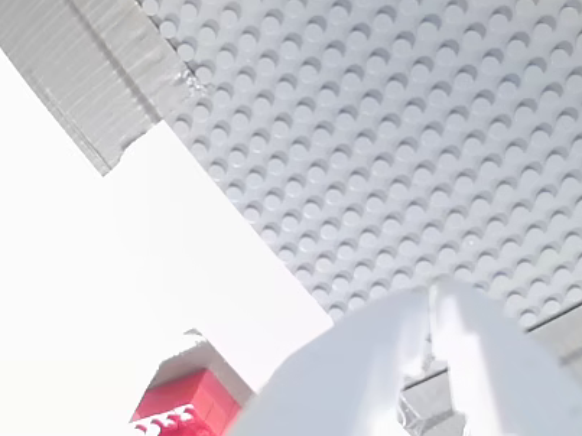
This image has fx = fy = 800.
the red brick @ <184, 412> z distance from camera (centimetres)	24.9
estimated depth of the spot at <75, 173> (centimetres)	23.9
sensor-to-grey baseplate @ <436, 49> distance (centimetres)	19.2
the spot at <262, 215> camera range (centimetres)	22.8
